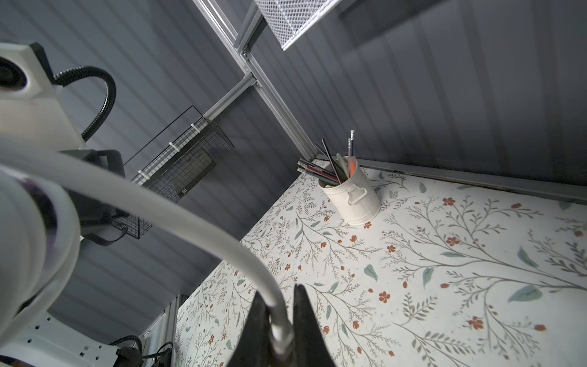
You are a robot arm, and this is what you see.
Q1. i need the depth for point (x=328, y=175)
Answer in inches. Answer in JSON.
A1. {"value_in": 18}

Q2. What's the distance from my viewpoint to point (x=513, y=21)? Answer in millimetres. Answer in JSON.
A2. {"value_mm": 223}

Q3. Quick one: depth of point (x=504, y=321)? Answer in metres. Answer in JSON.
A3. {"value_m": 0.23}

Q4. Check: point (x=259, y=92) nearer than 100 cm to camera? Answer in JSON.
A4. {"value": true}

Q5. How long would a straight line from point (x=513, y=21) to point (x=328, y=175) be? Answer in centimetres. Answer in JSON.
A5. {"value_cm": 32}

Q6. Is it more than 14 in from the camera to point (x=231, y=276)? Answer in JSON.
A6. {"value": true}

